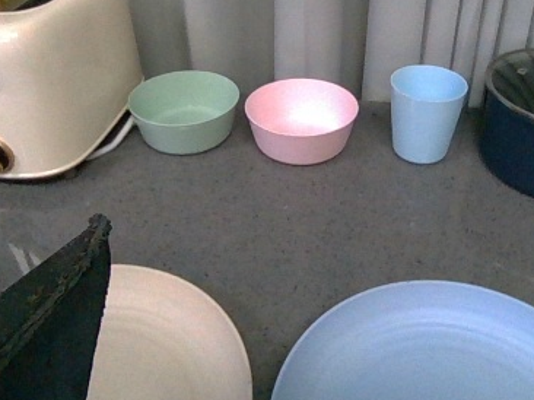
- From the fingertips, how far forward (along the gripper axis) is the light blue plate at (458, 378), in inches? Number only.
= 6.5
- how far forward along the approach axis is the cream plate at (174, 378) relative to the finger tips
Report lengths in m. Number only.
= 0.159
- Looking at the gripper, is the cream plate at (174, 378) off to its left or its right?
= left
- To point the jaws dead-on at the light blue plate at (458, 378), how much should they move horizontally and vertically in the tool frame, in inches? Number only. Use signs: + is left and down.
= -3.8, 10.6
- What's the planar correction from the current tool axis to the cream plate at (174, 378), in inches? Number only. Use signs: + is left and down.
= 3.4, 10.3
